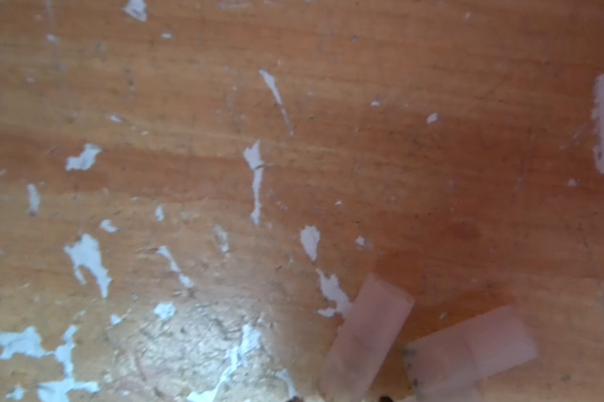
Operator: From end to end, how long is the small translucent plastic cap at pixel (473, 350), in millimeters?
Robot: 39
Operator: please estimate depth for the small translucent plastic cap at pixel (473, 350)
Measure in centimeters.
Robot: 11.3
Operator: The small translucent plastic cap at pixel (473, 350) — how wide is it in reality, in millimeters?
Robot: 18
